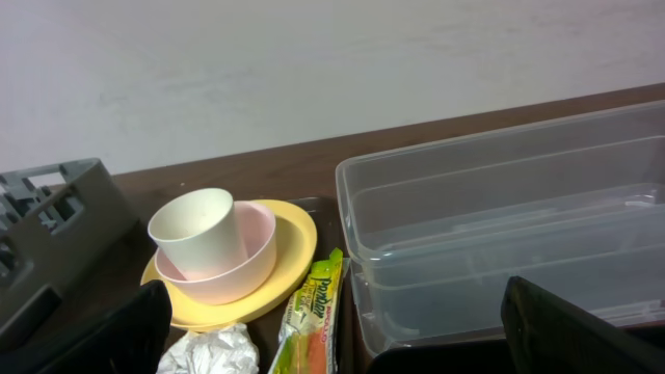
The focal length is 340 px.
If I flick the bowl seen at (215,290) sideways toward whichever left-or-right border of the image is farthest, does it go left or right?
right
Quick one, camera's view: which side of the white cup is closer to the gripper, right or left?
right
